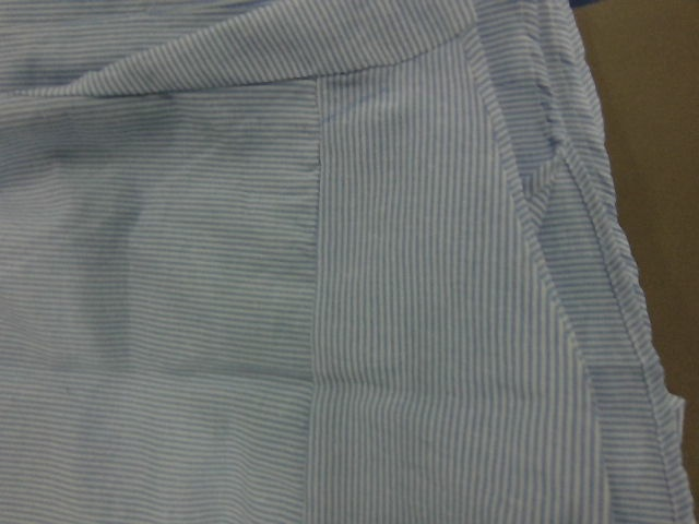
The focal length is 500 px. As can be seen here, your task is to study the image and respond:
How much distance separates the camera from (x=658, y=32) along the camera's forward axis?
20.2 cm

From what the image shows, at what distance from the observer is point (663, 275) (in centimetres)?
20.0

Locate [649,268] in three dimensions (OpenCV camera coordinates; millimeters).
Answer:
(119, 3, 201)

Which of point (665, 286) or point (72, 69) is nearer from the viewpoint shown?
point (665, 286)

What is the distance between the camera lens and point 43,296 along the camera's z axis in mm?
236

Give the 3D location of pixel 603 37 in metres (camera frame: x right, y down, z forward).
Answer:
(0.104, -0.092, 0.207)

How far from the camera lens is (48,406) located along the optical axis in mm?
235

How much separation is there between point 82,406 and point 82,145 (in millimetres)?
121

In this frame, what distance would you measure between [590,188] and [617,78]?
0.051 metres

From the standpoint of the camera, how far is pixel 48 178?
24.1 centimetres

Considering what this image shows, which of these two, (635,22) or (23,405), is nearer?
(635,22)

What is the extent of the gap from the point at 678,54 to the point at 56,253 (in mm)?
283

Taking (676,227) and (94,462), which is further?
(94,462)

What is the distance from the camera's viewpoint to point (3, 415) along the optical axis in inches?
9.35

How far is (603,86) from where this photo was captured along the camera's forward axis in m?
0.207

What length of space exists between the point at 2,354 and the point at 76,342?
0.137ft

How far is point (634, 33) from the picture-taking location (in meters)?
0.204

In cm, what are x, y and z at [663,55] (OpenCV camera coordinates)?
(12.6, -8.2, 20.2)

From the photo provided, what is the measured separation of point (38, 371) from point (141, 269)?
0.072 m

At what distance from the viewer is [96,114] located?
225mm
